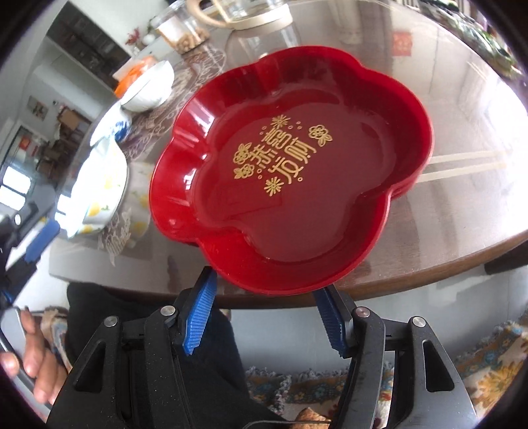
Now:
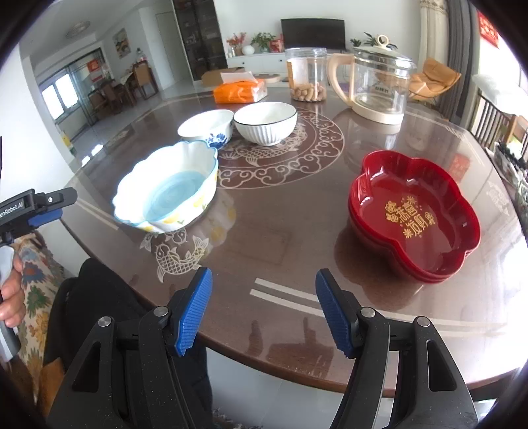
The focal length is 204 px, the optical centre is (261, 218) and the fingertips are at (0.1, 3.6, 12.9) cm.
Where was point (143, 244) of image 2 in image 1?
[98, 246]
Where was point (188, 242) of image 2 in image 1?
[120, 220]
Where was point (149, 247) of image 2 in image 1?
[102, 245]
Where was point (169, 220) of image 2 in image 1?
[93, 212]
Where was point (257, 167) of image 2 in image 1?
[154, 126]
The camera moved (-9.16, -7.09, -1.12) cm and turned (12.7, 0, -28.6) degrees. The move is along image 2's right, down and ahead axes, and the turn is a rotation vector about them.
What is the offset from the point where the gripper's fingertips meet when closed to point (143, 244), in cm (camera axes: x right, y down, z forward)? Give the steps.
Same point in image 1: (98, 246)
Lens distortion: too large to triangulate
Depth by eye ≈ 25.6 cm
Right of the camera ≈ -16.9 cm
Down from the camera ≈ 3.7 cm
From the fingertips = (right, down, depth) − fingertips = (-16.9, 3.7, 25.6) − (0.1, 3.6, 12.9) = (-17.0, 0.1, 12.7) cm
Between the fingers? no
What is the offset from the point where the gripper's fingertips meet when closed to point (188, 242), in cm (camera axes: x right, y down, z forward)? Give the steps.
Same point in image 1: (120, 220)
Lens distortion: too large to triangulate
Depth by eye ≈ 24.8 cm
Right of the camera ≈ -9.2 cm
Down from the camera ≈ 3.1 cm
From the fingertips = (right, down, depth) − fingertips = (-9.2, 3.1, 24.8) − (0.1, 3.6, 12.9) = (-9.3, -0.5, 11.9) cm
Between the fingers? no
